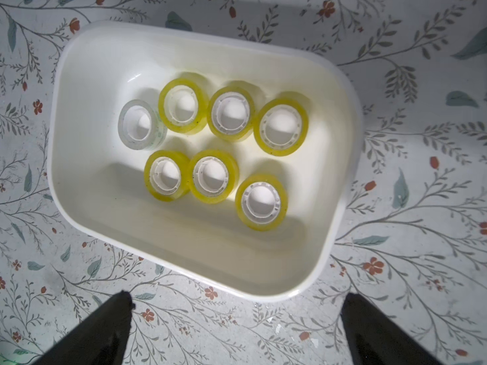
Distance from the claw tips to the yellow-tinted tape roll at (166, 174) is estimated at 17.6 cm.
Along its own axes, the gripper should go toward the yellow roll at (183, 101) by 6.0 cm to the left and 5.1 cm up.
Depth-wise, along the approach, the yellow roll at (183, 101) lies in front of the fingers by 17.6 cm.
